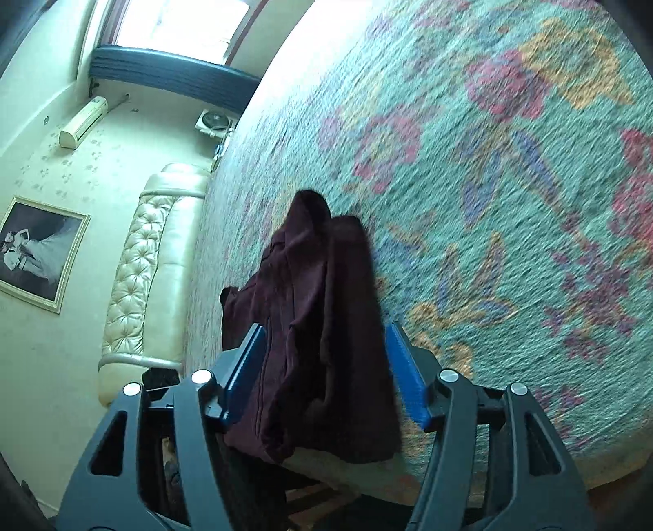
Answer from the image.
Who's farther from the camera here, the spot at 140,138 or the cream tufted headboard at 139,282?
It's the spot at 140,138.

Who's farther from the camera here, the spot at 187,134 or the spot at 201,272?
It's the spot at 187,134.

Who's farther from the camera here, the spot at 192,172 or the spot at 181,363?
It's the spot at 192,172.

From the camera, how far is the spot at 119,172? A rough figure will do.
Somewhere near 1.9 meters.

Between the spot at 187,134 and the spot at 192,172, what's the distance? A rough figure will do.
My estimate is 1.1 meters.

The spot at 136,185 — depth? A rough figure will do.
Depth: 2.0 meters.

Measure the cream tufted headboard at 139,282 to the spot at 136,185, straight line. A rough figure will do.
1.3 meters or so.

